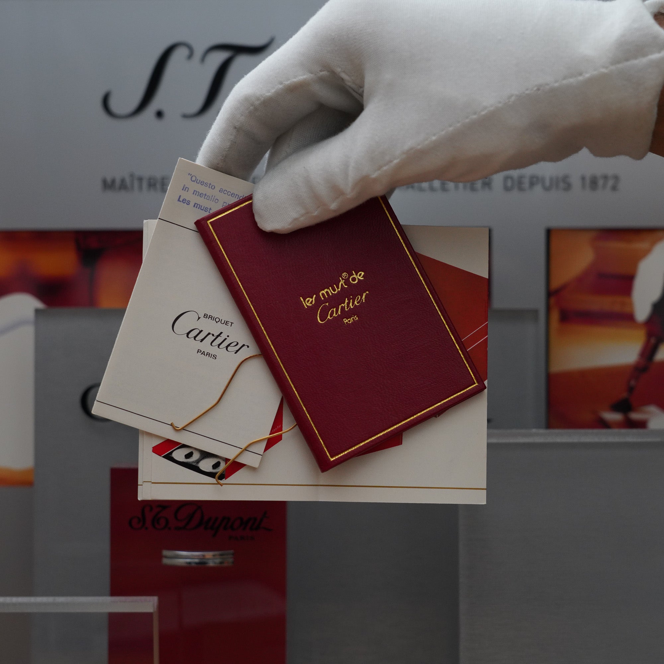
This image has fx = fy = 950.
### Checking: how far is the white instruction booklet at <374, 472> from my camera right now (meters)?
Close to 0.362 meters.

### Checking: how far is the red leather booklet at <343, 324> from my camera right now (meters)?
Close to 0.353 meters.

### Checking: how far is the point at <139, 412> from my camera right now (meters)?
Close to 0.355 meters.

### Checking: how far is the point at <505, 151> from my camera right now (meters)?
Close to 0.329 meters.

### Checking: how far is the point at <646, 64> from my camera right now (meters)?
Close to 0.314 meters.

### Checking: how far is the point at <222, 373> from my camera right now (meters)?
Close to 0.357 meters.

